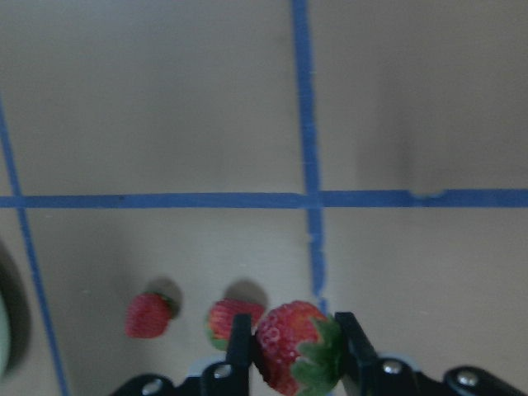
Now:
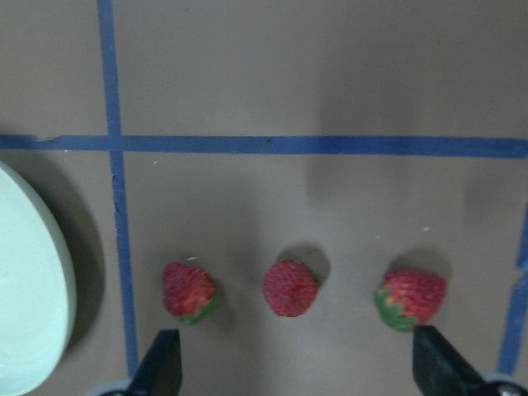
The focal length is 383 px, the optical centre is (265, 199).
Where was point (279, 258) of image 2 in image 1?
[146, 289]
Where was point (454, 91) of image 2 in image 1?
[243, 157]
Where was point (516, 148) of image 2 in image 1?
[294, 200]
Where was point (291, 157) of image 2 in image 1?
[140, 211]
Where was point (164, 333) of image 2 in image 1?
on the gripper
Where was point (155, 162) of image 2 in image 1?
[48, 216]
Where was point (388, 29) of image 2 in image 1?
[189, 110]
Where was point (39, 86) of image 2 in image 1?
out of view
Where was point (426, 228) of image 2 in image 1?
[243, 264]
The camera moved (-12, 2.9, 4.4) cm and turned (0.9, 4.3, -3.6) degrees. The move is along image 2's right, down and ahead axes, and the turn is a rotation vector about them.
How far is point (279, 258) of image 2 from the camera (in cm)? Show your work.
Same point in image 1: (146, 289)
Lens distortion: small
Corrected for the turn = (146, 289) rotated by (-0.9, -4.3, 3.6) degrees = (107, 289)
Shift in x = 107 - 279 = -172 px
Pixels from centre = 107 - 265 = -158 px
Depth = (focal length * move right - pixels from centre * move ahead) / shift = (383 * (-12) - (-158) * 4.4) / (-172) = (-4596 - (-695.2)) / (-172) = -3900.8 / (-172) = 22.7 cm
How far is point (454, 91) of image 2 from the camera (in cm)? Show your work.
Same point in image 1: (243, 157)
Lens distortion: small
Corrected for the turn = (243, 157) rotated by (-0.9, -4.3, 3.6) degrees = (217, 161)
Shift in x = 217 - 454 = -237 px
Pixels from centre = 217 - 265 = -48 px
Depth = (focal length * move right - pixels from centre * move ahead) / shift = (383 * (-12) - (-48) * 4.4) / (-237) = (-4596 - (-211.2)) / (-237) = -4384.8 / (-237) = 18.5 cm
